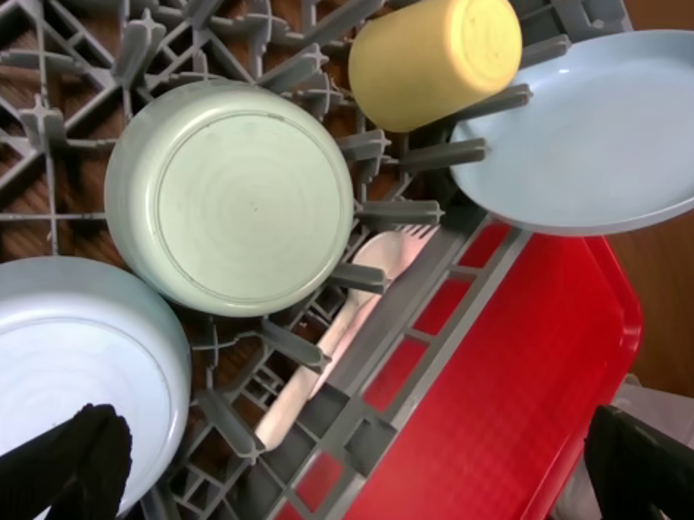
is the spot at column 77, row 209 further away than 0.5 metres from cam No
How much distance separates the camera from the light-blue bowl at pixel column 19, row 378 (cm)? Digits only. 17
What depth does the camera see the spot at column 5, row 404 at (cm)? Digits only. 17
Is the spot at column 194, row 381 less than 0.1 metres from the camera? No
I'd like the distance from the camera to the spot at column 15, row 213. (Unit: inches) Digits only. 10
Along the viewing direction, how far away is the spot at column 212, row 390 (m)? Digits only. 0.29
